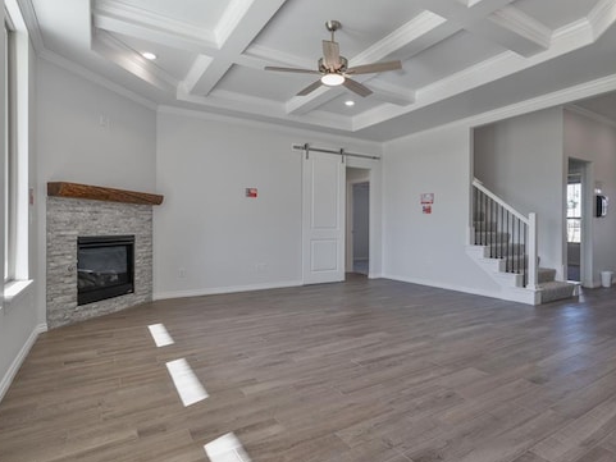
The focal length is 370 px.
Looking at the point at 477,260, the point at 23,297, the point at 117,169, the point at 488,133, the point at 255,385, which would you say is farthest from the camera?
the point at 488,133

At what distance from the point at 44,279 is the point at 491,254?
6142 millimetres

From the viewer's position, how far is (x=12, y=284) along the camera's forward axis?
131 inches

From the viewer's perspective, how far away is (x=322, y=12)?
3.58 metres

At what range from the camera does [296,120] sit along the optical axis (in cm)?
663

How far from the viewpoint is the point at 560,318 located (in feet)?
14.7

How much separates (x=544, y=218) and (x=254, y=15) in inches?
226

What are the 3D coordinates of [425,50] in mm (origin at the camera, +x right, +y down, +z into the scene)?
(1386, -2112, 4277)

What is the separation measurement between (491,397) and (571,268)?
721 centimetres

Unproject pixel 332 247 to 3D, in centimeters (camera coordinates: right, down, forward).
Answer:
(51, 34, 754)

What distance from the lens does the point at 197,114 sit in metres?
6.17

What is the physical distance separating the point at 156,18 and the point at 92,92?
1.44 m

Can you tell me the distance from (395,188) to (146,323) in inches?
213

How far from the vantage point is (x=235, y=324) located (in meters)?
4.39

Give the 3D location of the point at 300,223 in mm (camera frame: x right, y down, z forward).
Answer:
(-129, -148, 7186)

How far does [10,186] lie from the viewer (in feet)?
11.5

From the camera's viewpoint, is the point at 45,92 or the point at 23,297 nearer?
the point at 23,297

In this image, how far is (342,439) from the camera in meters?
2.02

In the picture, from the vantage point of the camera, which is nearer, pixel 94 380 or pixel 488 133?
pixel 94 380

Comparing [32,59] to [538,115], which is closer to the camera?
[32,59]

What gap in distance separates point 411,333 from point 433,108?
3.61 metres

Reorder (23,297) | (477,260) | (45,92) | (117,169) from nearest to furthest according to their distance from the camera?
1. (23,297)
2. (45,92)
3. (117,169)
4. (477,260)

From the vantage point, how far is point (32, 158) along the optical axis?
12.4 ft
